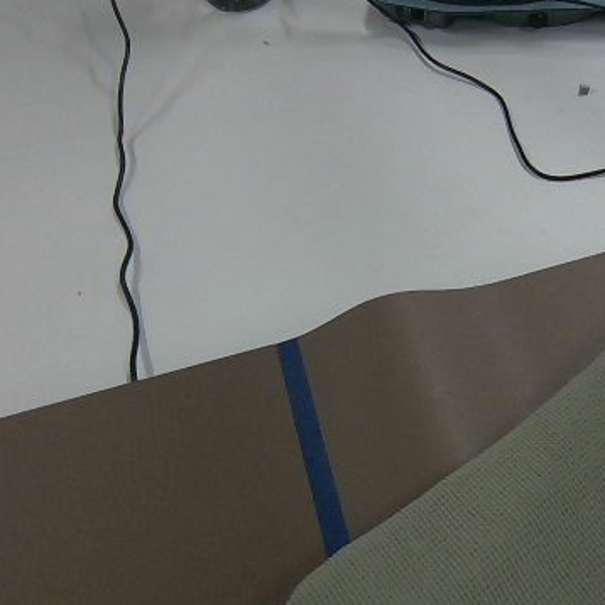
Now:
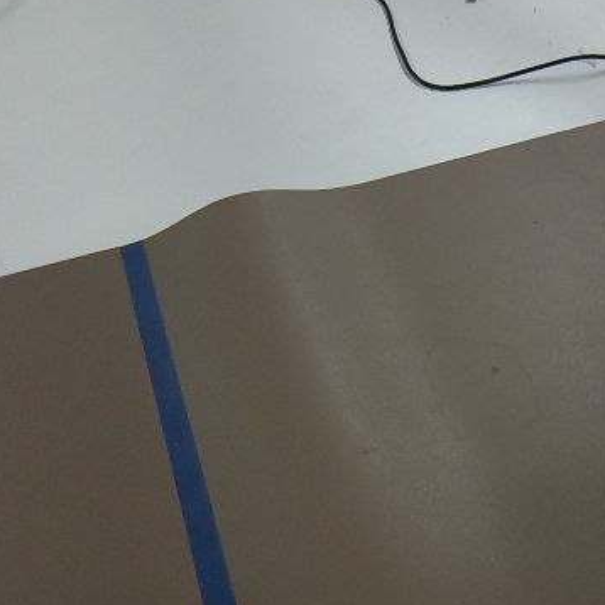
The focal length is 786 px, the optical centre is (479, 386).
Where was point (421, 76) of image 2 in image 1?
[537, 168]
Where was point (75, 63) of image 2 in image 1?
[219, 162]
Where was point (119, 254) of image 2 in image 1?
[275, 350]
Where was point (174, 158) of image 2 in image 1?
[309, 249]
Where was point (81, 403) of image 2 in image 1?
[244, 492]
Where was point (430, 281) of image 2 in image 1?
[566, 377]
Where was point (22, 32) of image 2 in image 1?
[173, 135]
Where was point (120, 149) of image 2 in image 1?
[260, 242]
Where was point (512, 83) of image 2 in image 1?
out of view
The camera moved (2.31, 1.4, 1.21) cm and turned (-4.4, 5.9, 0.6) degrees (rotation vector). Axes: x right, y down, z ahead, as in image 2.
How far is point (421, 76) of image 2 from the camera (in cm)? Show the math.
In image 1: (537, 168)
Lens distortion: small
With the camera's turn undone = (537, 168) rotated by (4.4, -5.9, -0.6) degrees = (454, 102)
Disparity in x = 454 - 421 = 33 px
Pixels from centre = 454 - 479 = -25 px
Depth = (focal length × move right - pixels from centre × move ahead) / disparity = (786 × 2.31 - (-25) × 1.21) / 33 = (1815.66 - (-30.25)) / 33 = 1845.91 / 33 = 55.9 cm
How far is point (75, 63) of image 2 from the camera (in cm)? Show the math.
In image 1: (219, 162)
Lens distortion: small
With the camera's turn undone = (219, 162) rotated by (4.4, -5.9, -0.6) degrees = (115, 88)
Disparity in x = 115 - 75 = 40 px
Pixels from centre = 115 - 479 = -364 px
Depth = (focal length × move right - pixels from centre × move ahead) / disparity = (786 × 2.31 - (-364) × 1.21) / 40 = (1815.66 - (-440.44)) / 40 = 2256.1 / 40 = 56.4 cm
